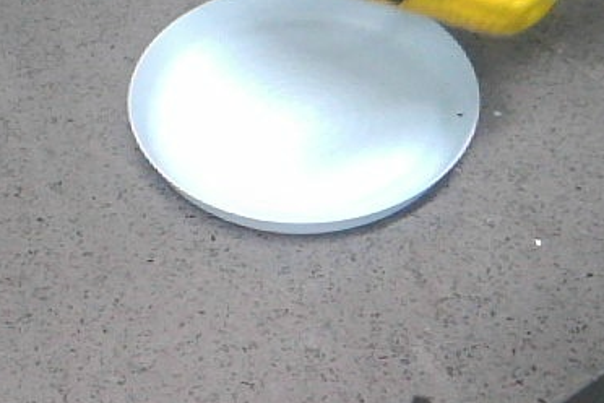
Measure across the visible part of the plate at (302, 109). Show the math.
Real size ≈ 17.8 cm
Opposite edges: (137, 64), (460, 156)
Size in pixels = √((460 − 137)² + (156 − 64)²) = 336 px
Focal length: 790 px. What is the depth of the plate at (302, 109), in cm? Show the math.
Distance = focal length × real size ÷ size in pixels = 790 × 17.8 ÷ 336 = 41.9 cm
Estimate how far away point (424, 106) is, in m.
0.423
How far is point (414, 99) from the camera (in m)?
0.427
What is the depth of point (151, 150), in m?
0.403
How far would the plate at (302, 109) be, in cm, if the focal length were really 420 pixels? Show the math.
Distance = focal length × real size ÷ size in pixels = 420 × 17.8 ÷ 336 = 22.2 cm
